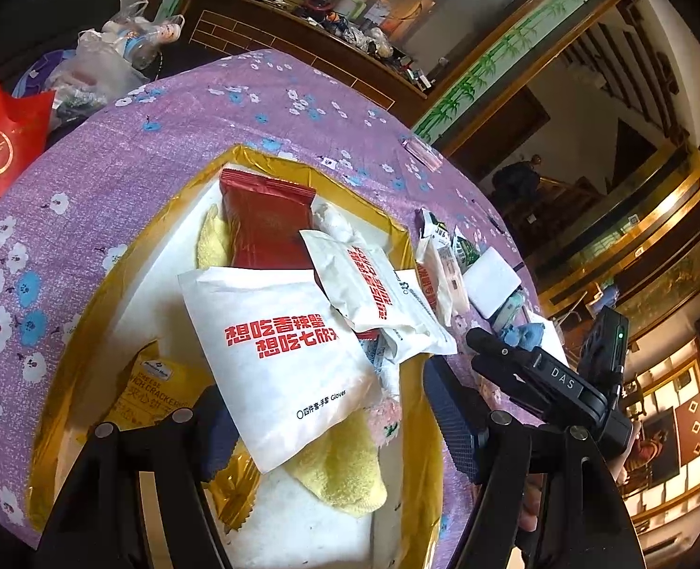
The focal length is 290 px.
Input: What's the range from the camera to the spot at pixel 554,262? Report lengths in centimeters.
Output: 192.1 centimeters from the camera.
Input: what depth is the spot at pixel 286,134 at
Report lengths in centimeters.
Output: I'd say 32.4 centimeters.
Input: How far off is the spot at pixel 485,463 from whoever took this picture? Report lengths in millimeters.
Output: The depth is 64 millimeters.
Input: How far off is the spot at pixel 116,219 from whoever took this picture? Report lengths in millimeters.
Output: Estimated at 142 millimeters.
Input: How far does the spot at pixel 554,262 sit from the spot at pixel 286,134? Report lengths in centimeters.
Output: It comes to 235.6 centimeters.
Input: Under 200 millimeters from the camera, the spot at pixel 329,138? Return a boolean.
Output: false
